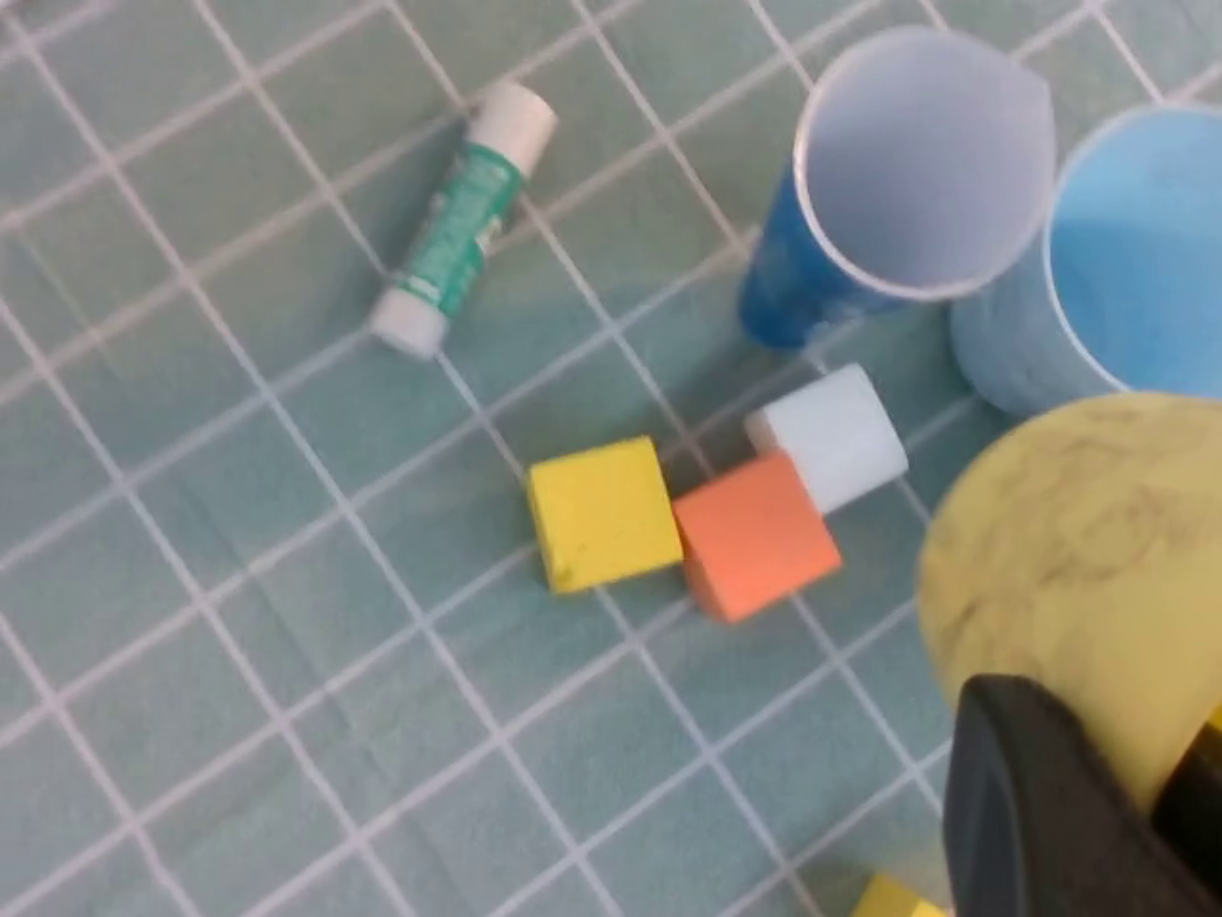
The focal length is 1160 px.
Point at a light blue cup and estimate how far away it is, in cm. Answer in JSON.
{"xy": [1110, 306], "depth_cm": 35.9}
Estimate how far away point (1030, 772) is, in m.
0.094
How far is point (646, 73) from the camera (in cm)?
37.1
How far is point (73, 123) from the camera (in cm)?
35.8
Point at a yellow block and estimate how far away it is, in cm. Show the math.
Pixel: (600, 501)
Edge pixels: (536, 532), (667, 498)
Size in the image = sqrt((667 - 536)^2 + (532 - 498)^2) = 135 px
Physical size: about 3.7 cm
Distance from the camera = focal length * physical size / size in the image = 1160 * 3.7 / 135 = 31.8 cm
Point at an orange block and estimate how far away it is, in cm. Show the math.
Pixel: (757, 539)
Edge pixels: (686, 572), (812, 504)
Size in the image = sqrt((812 - 686)^2 + (572 - 504)^2) = 143 px
Physical size: about 4.1 cm
Distance from the camera = focal length * physical size / size in the image = 1160 * 4.1 / 143 = 33.3 cm
